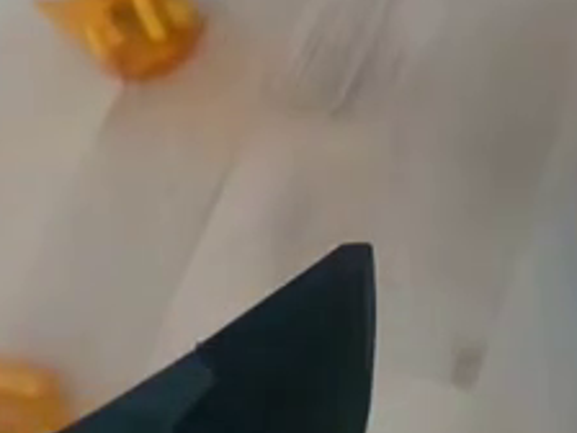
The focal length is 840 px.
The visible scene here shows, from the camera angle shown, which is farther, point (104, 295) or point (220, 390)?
point (104, 295)

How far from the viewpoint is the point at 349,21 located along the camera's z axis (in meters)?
0.279

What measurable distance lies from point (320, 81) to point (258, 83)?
0.020m

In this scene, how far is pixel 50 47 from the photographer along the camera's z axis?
0.301 meters

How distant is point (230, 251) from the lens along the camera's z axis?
265 mm

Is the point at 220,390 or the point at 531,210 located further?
the point at 531,210

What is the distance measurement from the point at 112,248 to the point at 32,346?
36 millimetres

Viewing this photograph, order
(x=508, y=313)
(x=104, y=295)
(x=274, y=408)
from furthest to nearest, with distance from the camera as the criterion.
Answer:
(x=104, y=295) → (x=508, y=313) → (x=274, y=408)

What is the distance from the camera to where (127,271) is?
0.888 feet

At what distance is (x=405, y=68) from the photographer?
0.270 m

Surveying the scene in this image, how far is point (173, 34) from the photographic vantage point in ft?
0.915

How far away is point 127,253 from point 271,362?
20.2 cm

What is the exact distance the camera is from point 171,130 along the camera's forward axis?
0.923ft

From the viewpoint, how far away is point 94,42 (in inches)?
10.52

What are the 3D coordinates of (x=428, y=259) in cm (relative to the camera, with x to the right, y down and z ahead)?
(4.3, 1.3, 25.0)

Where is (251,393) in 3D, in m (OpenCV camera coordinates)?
(-0.003, 0.014, 0.070)

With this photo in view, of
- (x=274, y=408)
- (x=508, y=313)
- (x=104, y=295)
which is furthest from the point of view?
(x=104, y=295)

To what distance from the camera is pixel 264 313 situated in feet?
0.287

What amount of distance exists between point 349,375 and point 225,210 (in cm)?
18.1

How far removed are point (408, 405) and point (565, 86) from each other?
0.110m

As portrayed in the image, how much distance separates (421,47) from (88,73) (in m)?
0.112

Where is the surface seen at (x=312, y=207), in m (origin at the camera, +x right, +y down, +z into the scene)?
(0.008, -0.003, 0.263)
